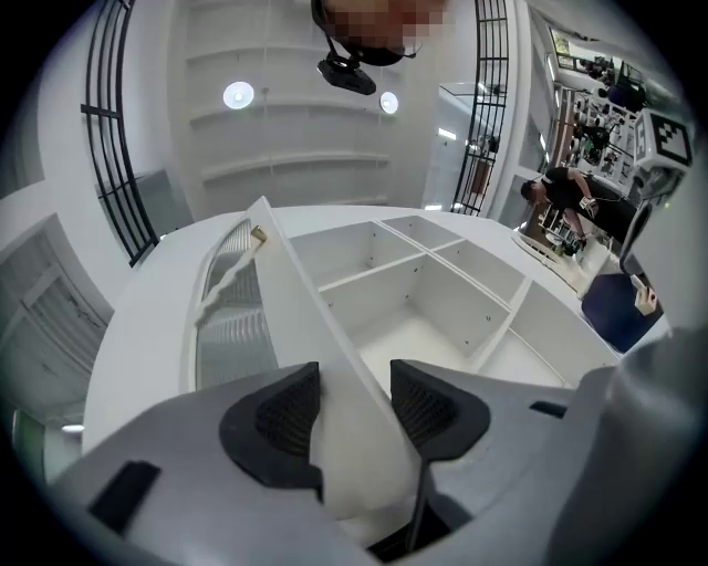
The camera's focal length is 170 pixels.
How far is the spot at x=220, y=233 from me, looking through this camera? 114.6 centimetres.
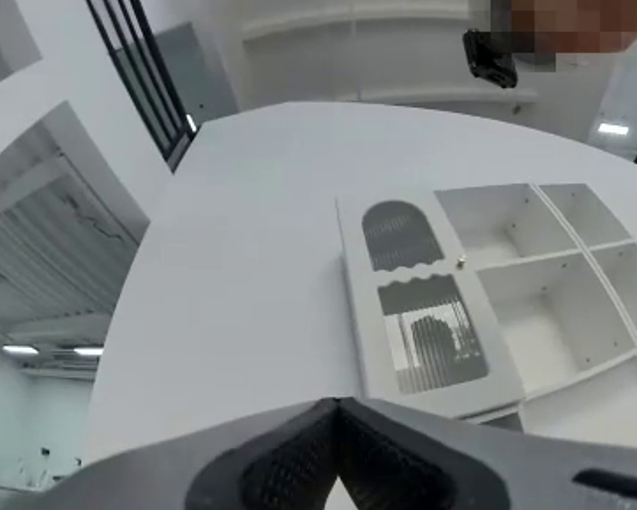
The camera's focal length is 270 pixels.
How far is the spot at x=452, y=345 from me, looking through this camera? 48.3 centimetres.
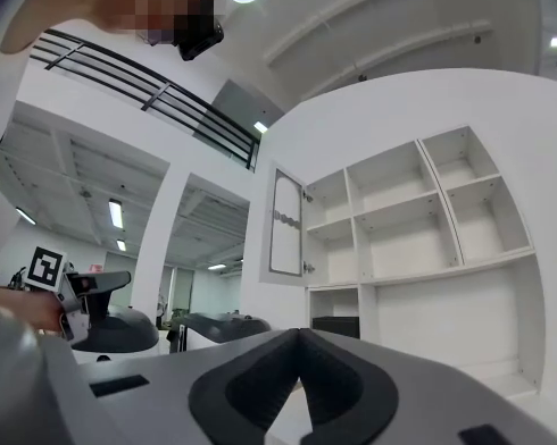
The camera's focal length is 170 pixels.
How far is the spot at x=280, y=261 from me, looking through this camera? 74.5 centimetres.
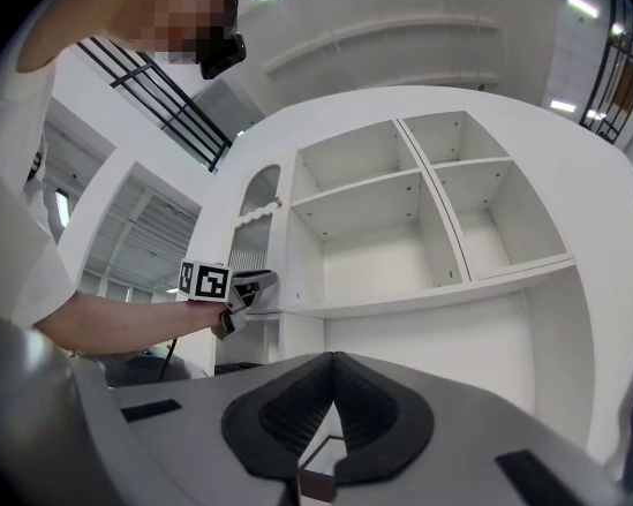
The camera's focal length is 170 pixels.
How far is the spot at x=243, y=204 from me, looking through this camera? 66.3 centimetres.
